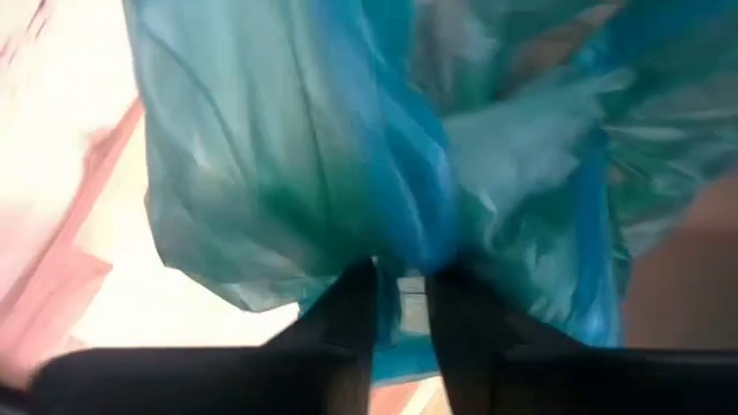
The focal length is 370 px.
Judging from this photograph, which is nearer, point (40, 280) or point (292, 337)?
point (292, 337)

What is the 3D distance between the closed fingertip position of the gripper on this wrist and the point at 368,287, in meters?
0.028

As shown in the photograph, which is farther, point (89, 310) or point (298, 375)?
point (89, 310)

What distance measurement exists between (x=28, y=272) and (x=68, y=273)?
27 millimetres

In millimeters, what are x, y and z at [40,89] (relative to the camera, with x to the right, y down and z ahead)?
(-238, -87, 265)

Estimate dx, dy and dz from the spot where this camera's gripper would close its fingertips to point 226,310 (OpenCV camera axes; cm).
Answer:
(-13.4, 6.6, 20.7)

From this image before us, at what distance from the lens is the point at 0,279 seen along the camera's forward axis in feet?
0.917

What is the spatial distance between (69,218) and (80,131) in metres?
0.066

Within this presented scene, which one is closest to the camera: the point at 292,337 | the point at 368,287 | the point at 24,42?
the point at 292,337

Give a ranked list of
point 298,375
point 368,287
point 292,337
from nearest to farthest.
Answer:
point 298,375 < point 292,337 < point 368,287

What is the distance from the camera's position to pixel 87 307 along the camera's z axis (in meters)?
0.294

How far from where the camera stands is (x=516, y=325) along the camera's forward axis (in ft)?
0.215

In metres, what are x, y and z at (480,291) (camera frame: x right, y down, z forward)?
(0.024, 0.017, 0.081)

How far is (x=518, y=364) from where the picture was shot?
54mm

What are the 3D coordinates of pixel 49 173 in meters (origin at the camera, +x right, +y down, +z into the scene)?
(-0.240, -0.028, 0.275)

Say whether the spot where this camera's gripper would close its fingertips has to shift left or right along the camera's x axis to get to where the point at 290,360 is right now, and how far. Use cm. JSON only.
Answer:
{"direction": "left", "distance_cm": 1.8}

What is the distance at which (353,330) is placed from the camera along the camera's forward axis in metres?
0.064

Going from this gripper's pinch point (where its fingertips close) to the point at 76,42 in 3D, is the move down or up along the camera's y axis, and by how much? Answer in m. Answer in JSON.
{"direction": "up", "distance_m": 0.140}

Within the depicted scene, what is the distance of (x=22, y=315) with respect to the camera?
28.6 cm

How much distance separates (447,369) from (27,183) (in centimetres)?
33.6

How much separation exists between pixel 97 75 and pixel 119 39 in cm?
3.1

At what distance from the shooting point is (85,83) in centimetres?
27.0

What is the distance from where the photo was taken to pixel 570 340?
0.061 meters

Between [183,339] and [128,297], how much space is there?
2.19 inches

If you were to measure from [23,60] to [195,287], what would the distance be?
20.2 centimetres

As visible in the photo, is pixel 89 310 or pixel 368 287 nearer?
pixel 368 287

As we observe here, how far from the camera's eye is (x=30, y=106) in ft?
0.871
